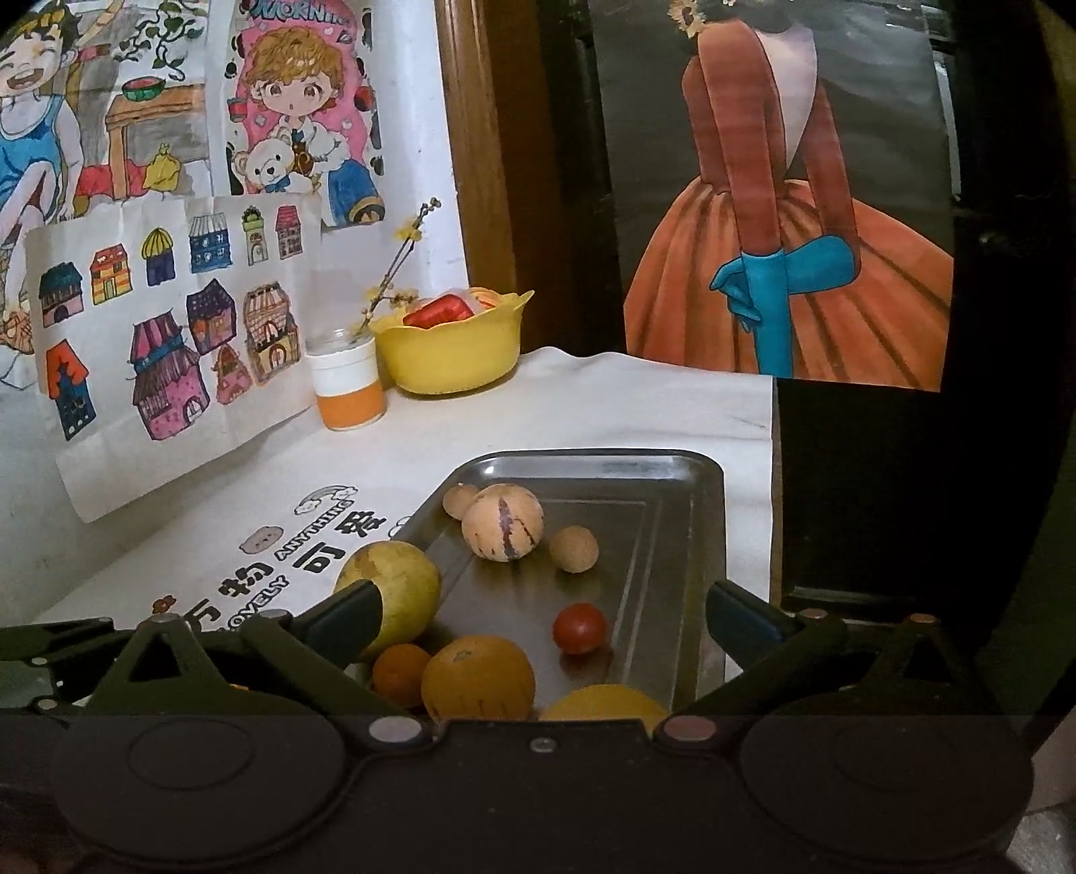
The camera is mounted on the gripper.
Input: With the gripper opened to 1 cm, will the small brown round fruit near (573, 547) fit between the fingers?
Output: No
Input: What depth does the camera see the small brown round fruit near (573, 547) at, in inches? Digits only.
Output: 10.8
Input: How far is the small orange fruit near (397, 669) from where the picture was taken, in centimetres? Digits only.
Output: 19.8
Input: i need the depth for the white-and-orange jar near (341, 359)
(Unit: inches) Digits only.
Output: 19.5
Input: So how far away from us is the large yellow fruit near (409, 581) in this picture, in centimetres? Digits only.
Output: 22.6
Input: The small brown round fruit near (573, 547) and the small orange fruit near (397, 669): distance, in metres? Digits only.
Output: 0.117
